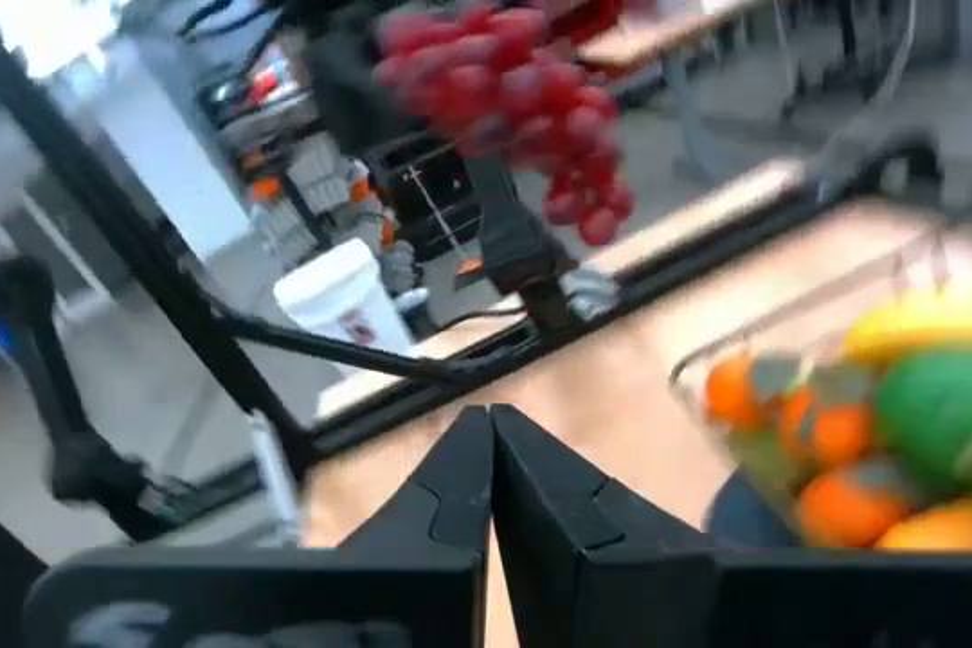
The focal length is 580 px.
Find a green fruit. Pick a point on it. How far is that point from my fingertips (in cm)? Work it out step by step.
Where the fingertips would meet: at (485, 426), depth ≈ 10.9 cm
Green fruit: at (936, 396), depth ≈ 25.4 cm
Forward = object depth - fingertip depth = 25.4 - 10.9 = 14.5 cm
Right of the fingertips ≈ 21.4 cm
Down from the fingertips ≈ 1.2 cm
Distance = sqrt(forward^2 + right^2 + down^2) = sqrt(14.5^2 + 21.4^2 + 1.2^2) = 25.9 cm
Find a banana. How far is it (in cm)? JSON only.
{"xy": [953, 315], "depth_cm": 29.0}
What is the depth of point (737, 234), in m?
0.69
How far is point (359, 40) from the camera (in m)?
0.30
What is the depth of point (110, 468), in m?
0.72
